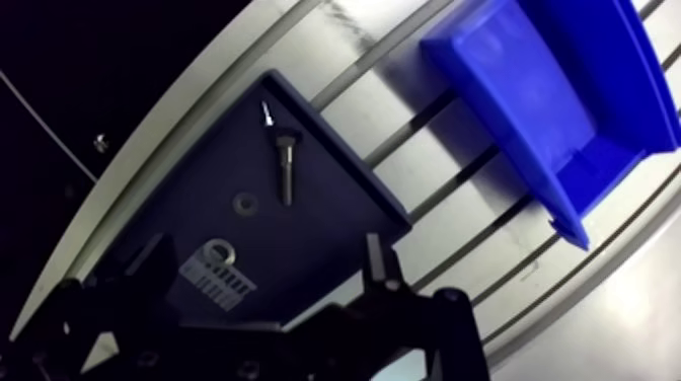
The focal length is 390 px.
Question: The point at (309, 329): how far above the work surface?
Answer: roughly 15.8 cm

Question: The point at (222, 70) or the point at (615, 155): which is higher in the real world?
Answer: the point at (615, 155)

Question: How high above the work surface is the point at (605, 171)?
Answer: roughly 2.7 cm

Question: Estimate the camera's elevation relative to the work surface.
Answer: roughly 23.5 cm

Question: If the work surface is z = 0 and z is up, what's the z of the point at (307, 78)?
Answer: roughly 0.0 cm

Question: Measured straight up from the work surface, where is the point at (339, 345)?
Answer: roughly 16.4 cm

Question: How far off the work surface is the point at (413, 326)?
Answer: roughly 14.2 cm

